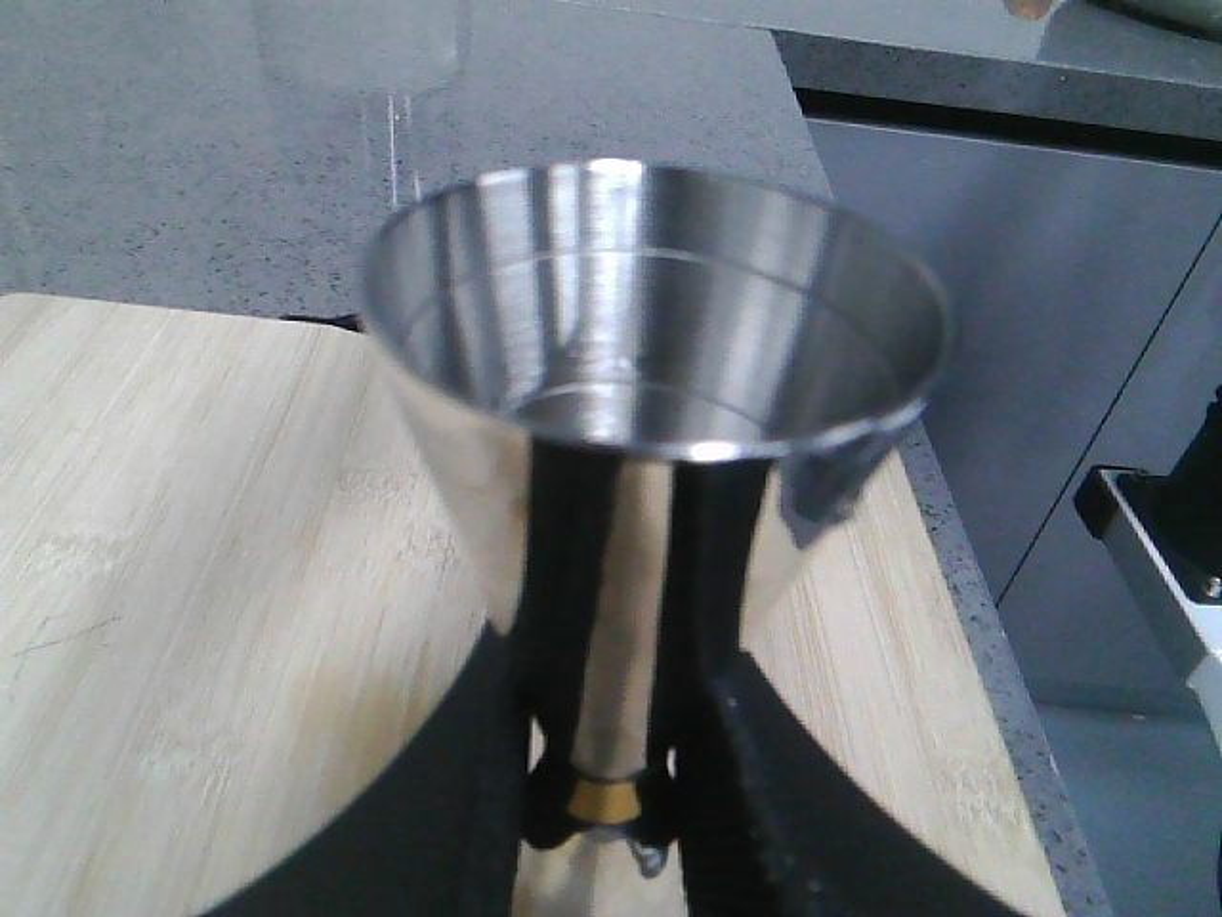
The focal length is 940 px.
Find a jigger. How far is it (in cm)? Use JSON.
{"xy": [659, 367], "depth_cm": 12.2}
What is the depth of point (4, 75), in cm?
45.6
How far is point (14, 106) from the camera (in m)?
0.432
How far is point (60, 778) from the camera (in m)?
0.176
